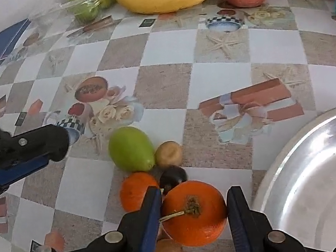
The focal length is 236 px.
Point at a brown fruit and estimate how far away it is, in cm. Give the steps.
Position in the image: (169, 154)
Edges: (154, 156), (183, 152)
Size in the image = √((183 - 154)² + (156 - 152)²) = 29 px
Actual size ≈ 2.5 cm
Distance from the camera = focal length · actual size / size in the image = 236 · 2.5 / 29 = 20.3 cm
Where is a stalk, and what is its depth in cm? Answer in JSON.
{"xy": [195, 214], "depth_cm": 11.4}
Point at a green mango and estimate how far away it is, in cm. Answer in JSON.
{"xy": [131, 149], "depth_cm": 19.4}
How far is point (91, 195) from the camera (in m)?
0.216
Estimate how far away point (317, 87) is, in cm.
22.1
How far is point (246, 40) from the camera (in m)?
0.268
